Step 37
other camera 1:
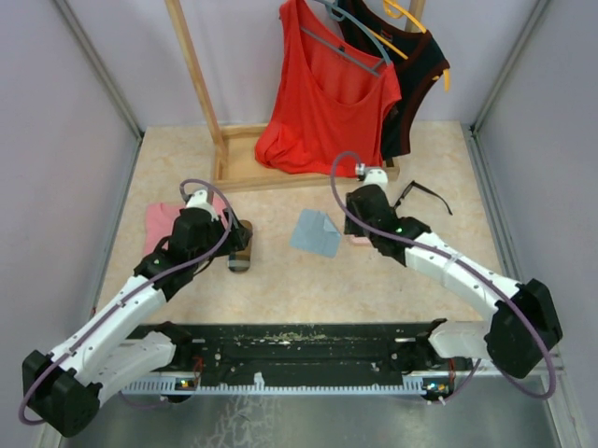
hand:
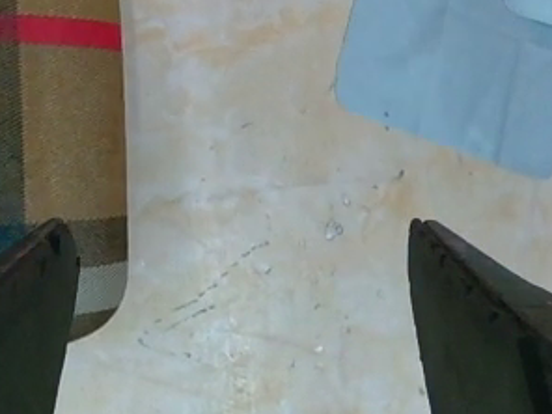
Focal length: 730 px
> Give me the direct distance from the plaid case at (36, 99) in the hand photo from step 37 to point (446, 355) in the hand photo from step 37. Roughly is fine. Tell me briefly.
roughly 0.16 m
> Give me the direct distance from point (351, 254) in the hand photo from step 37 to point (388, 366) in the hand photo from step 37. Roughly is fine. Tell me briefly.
About 0.06 m.
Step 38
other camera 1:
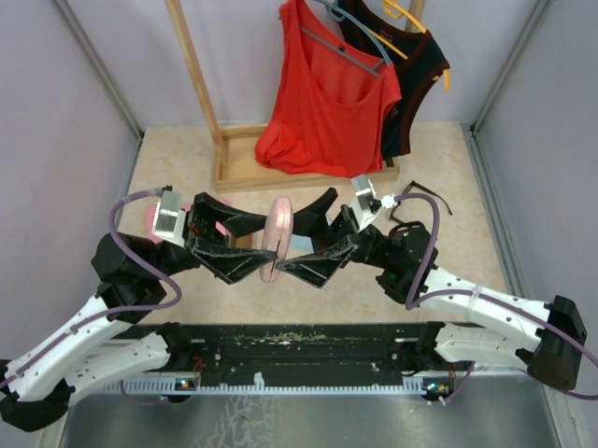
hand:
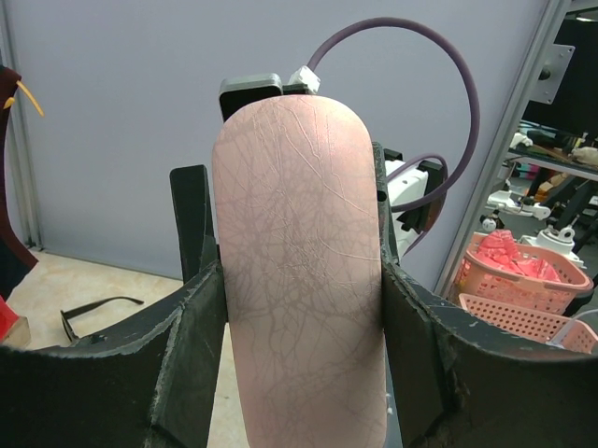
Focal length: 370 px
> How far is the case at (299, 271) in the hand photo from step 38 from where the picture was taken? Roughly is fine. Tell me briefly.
Depth: 0.13 m.
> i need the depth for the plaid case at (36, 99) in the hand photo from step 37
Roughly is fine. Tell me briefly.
About 0.23 m.
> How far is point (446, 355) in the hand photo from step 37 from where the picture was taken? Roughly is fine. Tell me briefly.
Somewhere near 0.12 m.
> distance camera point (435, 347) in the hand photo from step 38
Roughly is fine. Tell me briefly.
Its depth is about 0.08 m.
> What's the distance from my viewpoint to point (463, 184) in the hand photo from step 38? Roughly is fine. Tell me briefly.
0.79 m.
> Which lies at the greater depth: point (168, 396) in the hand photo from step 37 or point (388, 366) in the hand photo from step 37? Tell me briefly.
Point (388, 366) in the hand photo from step 37 is further.
